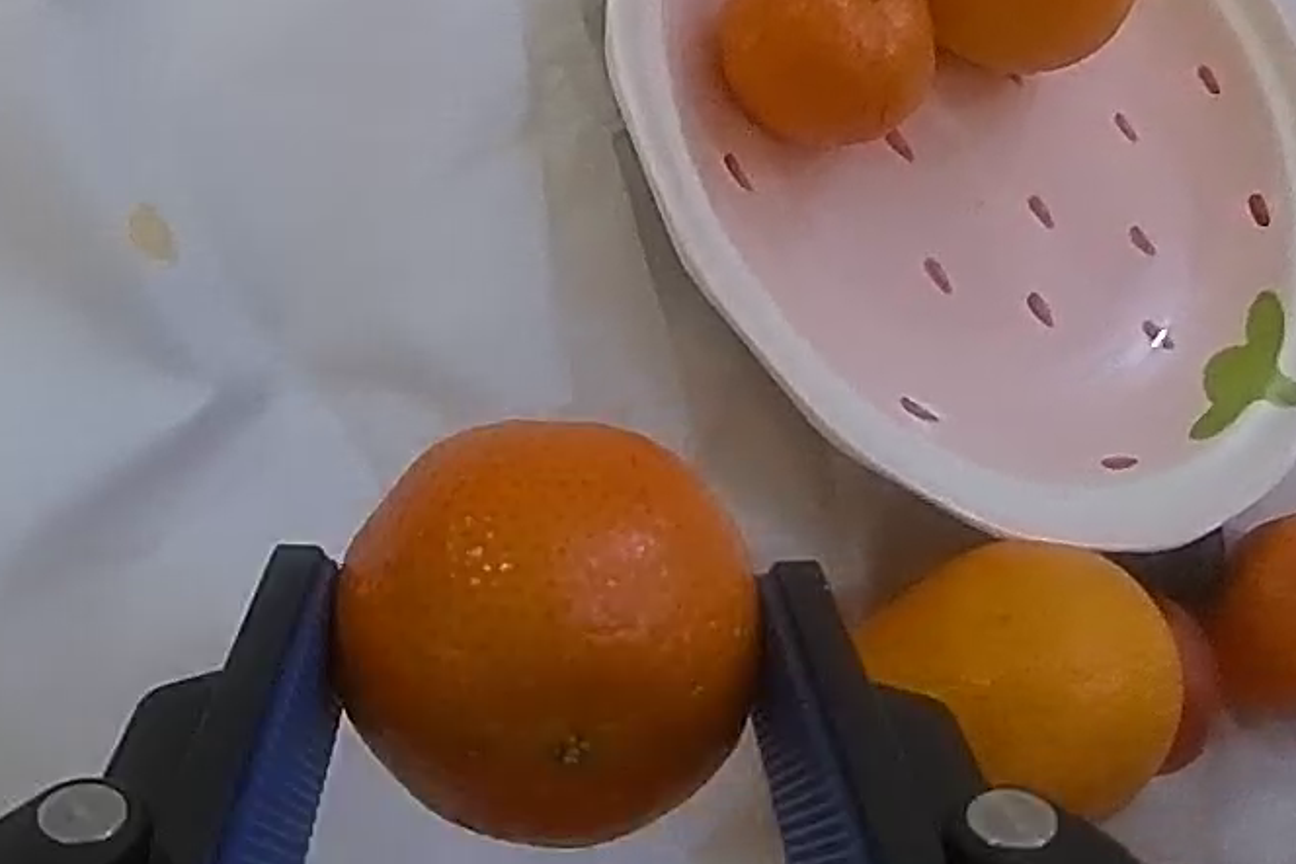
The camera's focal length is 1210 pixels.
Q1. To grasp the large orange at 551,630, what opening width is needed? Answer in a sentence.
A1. I'd put it at 39 millimetres.

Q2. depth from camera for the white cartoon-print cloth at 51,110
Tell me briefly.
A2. Depth: 181 millimetres.

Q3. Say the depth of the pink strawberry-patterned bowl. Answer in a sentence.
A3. I'd estimate 251 millimetres.

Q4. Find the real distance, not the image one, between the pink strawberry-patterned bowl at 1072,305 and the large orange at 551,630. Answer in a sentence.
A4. It's about 193 millimetres.

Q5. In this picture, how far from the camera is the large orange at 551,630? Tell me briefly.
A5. Looks like 100 millimetres.

